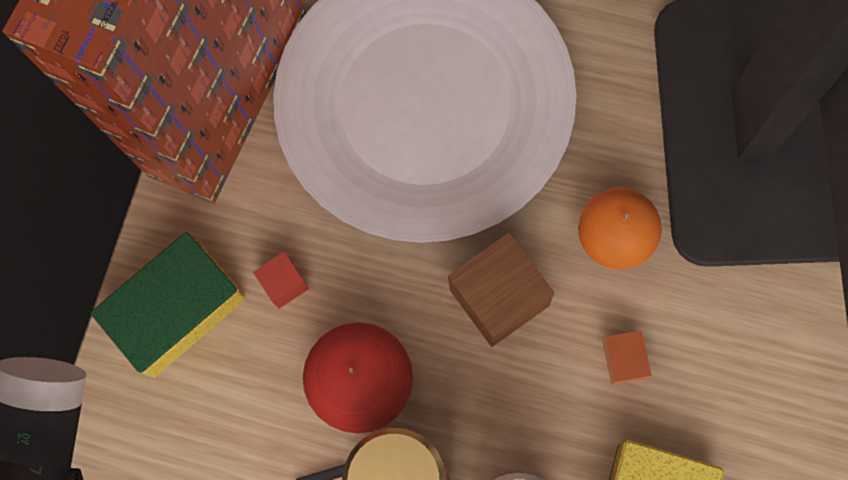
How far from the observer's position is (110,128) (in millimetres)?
734

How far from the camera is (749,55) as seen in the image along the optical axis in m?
0.853

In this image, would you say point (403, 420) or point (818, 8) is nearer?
point (818, 8)

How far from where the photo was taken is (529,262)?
2.546ft

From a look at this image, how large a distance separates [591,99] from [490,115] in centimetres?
8.2

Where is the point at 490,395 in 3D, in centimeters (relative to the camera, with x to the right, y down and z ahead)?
(5.0, 11.7, 80.9)

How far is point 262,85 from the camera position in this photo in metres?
0.853

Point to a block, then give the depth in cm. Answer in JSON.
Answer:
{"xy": [626, 357], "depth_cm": 78.9}

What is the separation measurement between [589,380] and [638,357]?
4.3 cm

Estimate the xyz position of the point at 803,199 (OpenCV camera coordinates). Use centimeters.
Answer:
(29.0, -3.1, 82.3)

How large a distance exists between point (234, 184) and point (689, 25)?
38.5 cm

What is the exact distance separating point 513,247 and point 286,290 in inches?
6.81

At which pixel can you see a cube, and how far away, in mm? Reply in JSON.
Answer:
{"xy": [500, 289], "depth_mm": 772}

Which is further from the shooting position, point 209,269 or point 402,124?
point 402,124

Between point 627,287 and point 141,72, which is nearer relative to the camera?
point 141,72

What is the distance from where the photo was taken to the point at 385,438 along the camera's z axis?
2.246 feet

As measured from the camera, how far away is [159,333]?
793 mm

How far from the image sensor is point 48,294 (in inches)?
54.68

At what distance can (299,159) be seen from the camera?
841 millimetres
